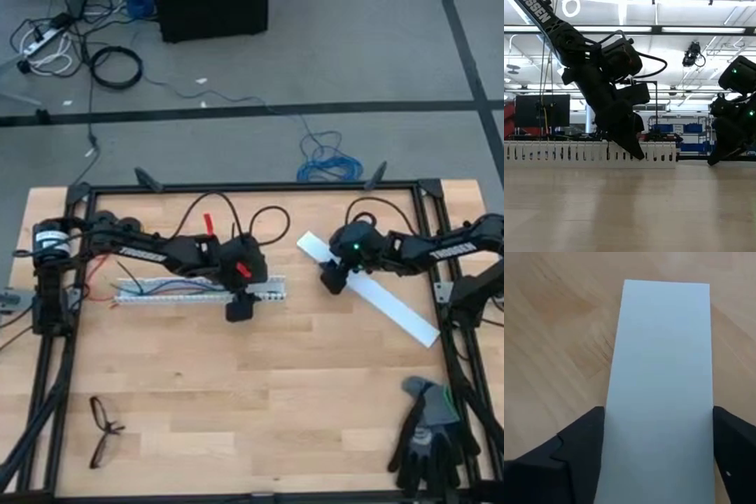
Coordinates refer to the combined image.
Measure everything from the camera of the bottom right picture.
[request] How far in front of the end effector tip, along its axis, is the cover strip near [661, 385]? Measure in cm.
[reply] 0.6 centimetres.
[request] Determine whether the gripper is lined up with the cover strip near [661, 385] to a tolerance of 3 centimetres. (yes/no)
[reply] Yes.
